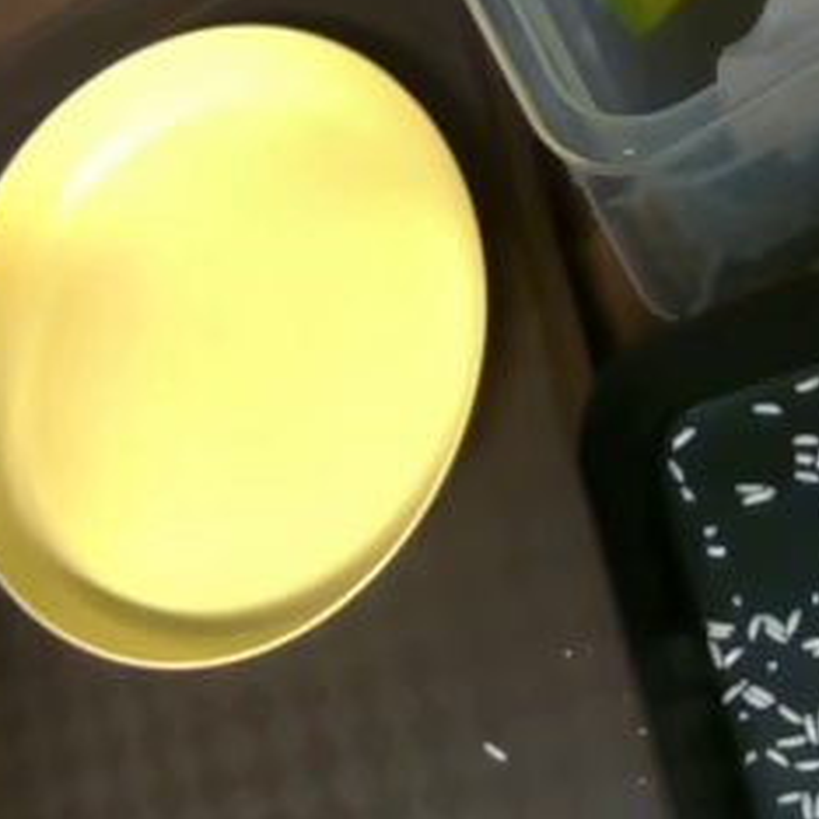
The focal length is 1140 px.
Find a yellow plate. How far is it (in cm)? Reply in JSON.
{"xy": [218, 320], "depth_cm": 33.6}
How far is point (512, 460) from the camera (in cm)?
29.8
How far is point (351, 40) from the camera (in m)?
0.33
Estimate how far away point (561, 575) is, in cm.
29.1
